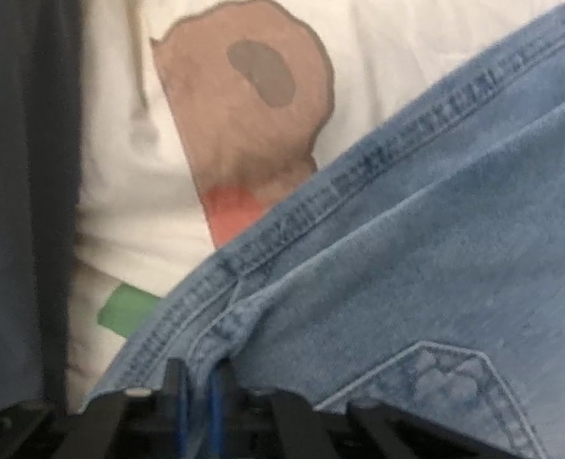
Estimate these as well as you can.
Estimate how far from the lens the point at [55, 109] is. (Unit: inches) 6.8
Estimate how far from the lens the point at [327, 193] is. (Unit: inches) 7.2
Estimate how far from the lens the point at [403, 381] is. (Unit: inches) 6.3
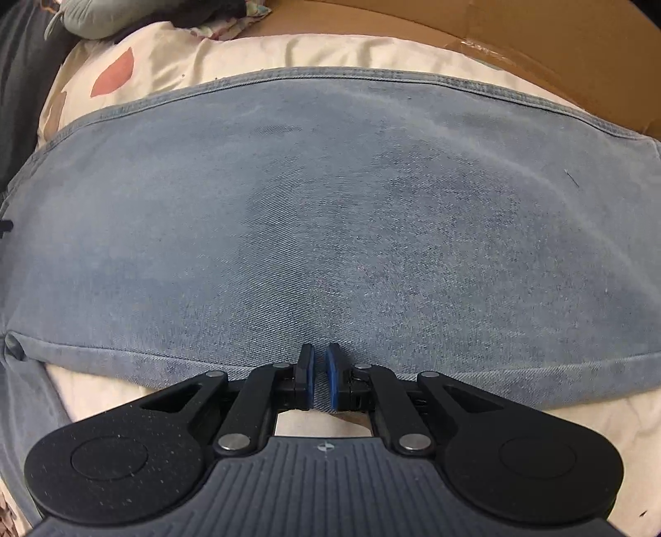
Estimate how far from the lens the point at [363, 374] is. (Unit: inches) 3.8
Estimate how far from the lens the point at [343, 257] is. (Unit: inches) 6.4
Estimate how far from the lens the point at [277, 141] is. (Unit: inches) 7.5
